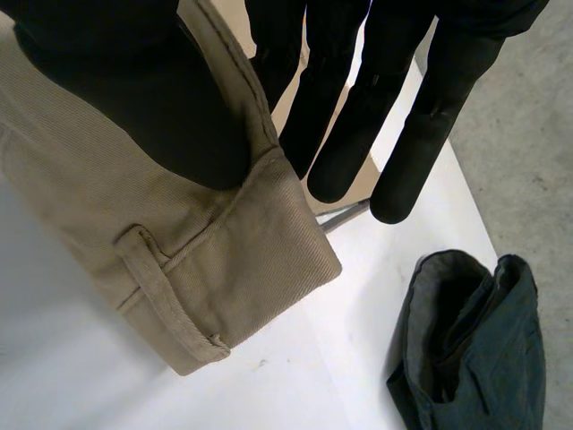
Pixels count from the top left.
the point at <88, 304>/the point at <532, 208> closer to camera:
The point at <88, 304>
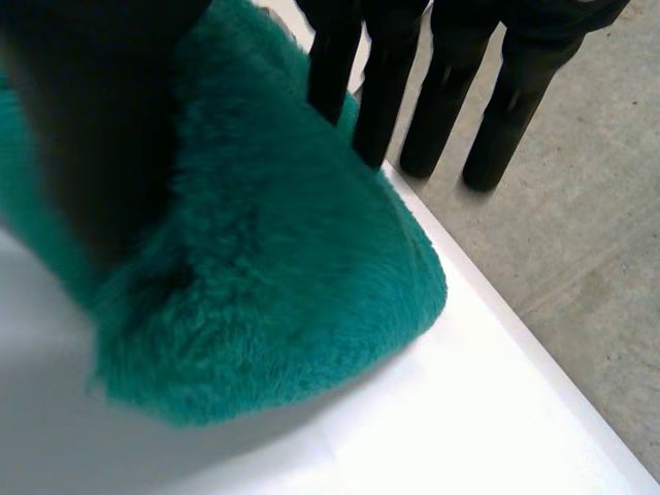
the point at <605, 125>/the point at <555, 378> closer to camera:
The point at <555, 378>
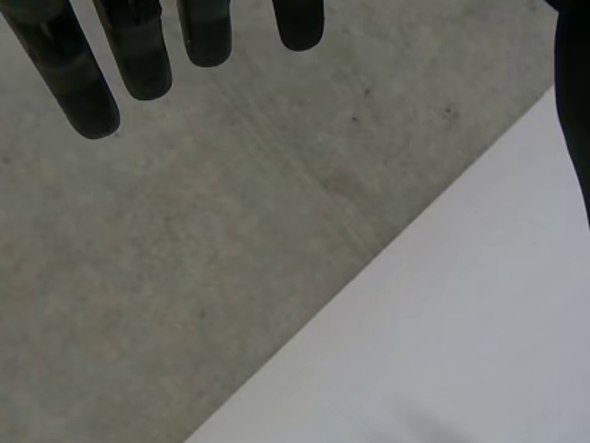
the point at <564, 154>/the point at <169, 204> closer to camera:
The point at <564, 154>
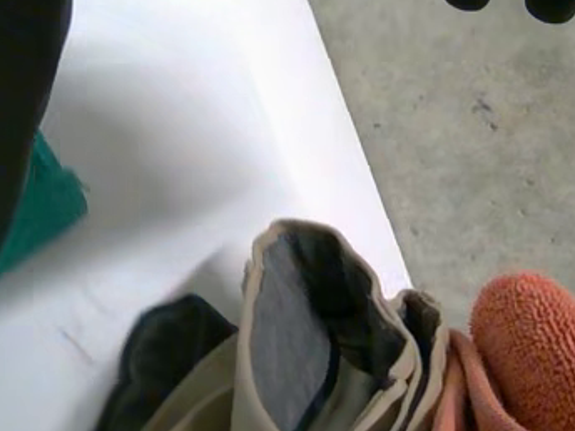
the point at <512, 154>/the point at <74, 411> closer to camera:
The point at <74, 411>
